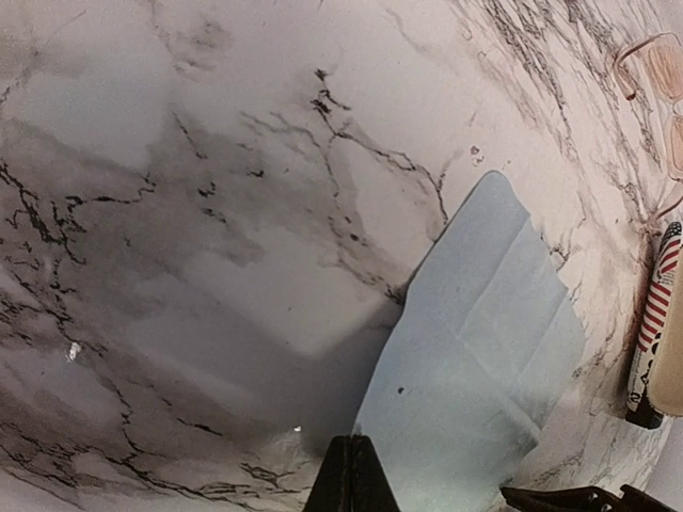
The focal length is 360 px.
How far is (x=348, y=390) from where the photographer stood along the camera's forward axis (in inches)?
4.32

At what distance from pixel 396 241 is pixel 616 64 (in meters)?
0.24

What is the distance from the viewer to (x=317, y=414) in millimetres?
106

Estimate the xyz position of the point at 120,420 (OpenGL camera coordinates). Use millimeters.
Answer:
(-63, -43, -79)

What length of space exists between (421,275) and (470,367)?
4.7 cm

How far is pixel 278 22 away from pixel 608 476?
469 millimetres

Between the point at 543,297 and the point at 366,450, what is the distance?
11.6cm

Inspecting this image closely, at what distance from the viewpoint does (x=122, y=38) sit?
0.07m

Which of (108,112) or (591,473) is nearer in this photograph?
(108,112)

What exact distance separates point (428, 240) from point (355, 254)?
28 mm

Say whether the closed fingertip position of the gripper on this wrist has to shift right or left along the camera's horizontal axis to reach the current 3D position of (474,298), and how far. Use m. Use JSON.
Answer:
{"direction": "right", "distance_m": 0.046}

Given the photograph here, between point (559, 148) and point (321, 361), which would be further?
point (559, 148)

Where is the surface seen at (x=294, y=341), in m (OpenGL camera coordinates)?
(-0.015, -0.022, -0.100)

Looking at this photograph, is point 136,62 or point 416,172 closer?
point 136,62

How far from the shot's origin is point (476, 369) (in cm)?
13.5

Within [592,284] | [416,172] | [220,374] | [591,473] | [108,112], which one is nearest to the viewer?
[108,112]

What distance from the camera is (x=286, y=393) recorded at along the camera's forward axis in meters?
0.10

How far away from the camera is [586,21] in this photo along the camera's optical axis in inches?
6.53

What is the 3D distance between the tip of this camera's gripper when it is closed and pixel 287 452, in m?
0.02

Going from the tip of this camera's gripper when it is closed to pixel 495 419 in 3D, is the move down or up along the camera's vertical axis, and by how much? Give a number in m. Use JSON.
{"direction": "down", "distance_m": 0.019}

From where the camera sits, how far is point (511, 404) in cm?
15.1

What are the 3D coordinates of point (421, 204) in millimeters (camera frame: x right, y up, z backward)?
(24, 19, -115)

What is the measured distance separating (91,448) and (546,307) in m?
0.19

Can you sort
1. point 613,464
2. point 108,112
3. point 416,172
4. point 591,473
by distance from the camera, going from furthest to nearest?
point 613,464 > point 591,473 > point 416,172 > point 108,112

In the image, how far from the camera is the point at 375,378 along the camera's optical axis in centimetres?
11.4

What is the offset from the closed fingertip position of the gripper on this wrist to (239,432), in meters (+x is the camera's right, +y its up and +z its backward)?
(-0.033, 0.003, -0.002)

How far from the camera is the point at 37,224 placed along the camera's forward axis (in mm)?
66
